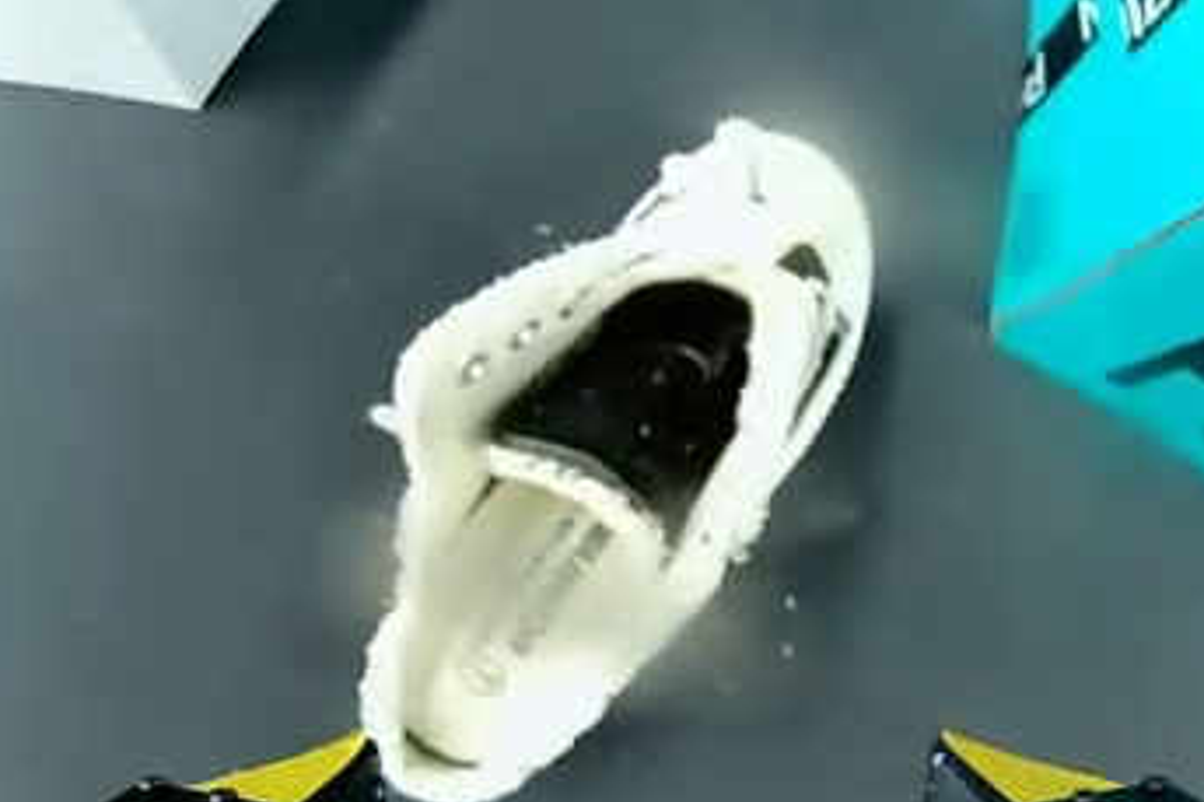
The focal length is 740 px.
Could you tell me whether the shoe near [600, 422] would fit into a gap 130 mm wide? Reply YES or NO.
YES
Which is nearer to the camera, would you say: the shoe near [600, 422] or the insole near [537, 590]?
the shoe
